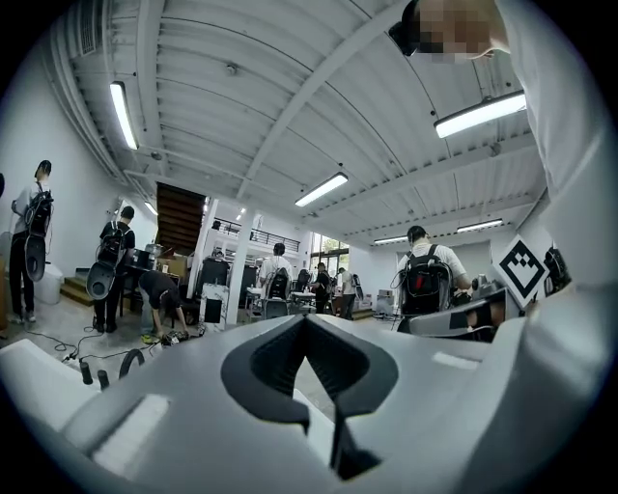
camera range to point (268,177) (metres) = 2.52
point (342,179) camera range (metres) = 1.93
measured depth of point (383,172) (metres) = 2.04
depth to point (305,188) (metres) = 2.78
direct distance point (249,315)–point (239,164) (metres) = 2.91
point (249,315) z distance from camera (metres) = 2.77
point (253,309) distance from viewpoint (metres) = 3.07
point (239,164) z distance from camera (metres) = 2.20
